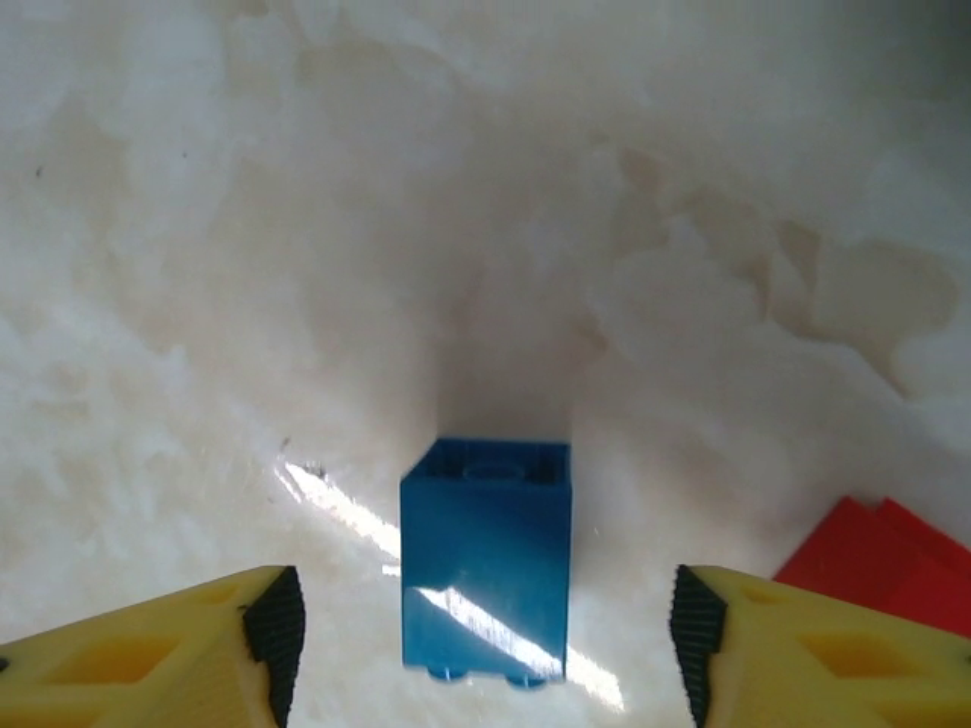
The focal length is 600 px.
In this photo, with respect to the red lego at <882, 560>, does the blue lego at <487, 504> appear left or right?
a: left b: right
a
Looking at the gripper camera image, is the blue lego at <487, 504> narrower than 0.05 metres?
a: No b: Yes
b
